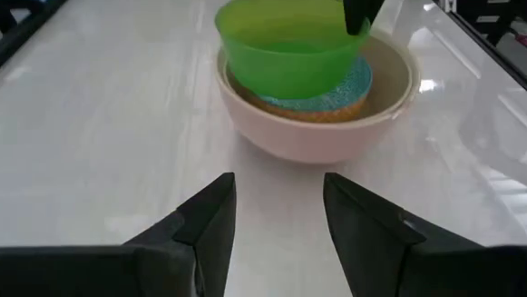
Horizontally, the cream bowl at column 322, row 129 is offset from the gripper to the right.
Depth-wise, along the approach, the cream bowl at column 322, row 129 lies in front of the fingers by 4.5 in.
